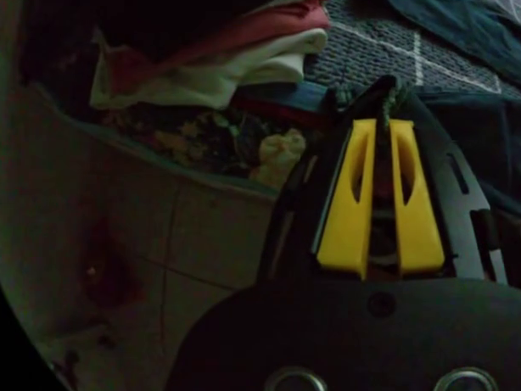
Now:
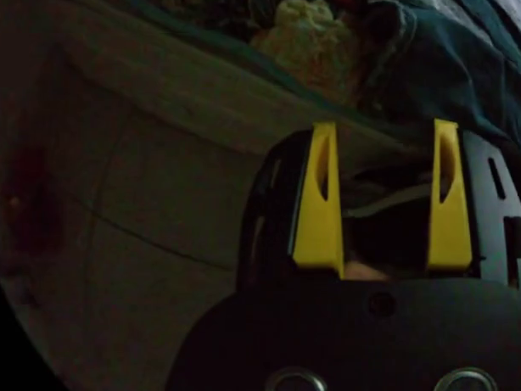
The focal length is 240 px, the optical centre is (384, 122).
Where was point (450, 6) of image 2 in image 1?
[440, 58]
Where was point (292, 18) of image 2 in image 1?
[273, 154]
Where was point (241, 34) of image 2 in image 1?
[239, 173]
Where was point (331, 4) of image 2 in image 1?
[302, 130]
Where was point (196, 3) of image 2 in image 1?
[198, 158]
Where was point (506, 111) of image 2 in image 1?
[512, 161]
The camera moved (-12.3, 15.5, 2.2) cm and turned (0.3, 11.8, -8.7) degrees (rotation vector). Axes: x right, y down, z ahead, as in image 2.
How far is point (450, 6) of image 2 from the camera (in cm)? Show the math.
Same point in image 1: (440, 58)
Lens distortion: too large to triangulate
Depth by eye ≈ 52.5 cm
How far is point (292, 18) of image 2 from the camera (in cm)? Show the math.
Same point in image 1: (273, 154)
Lens distortion: too large to triangulate
Depth by eye ≈ 28.1 cm
